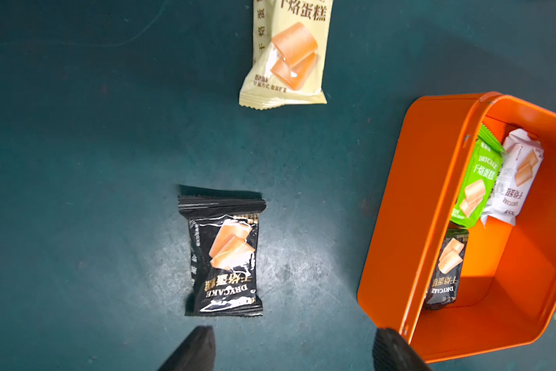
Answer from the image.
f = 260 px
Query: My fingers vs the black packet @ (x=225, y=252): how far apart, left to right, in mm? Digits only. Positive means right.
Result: -44
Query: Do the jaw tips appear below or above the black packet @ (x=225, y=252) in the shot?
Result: below
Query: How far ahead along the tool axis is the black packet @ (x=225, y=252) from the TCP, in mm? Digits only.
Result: 68
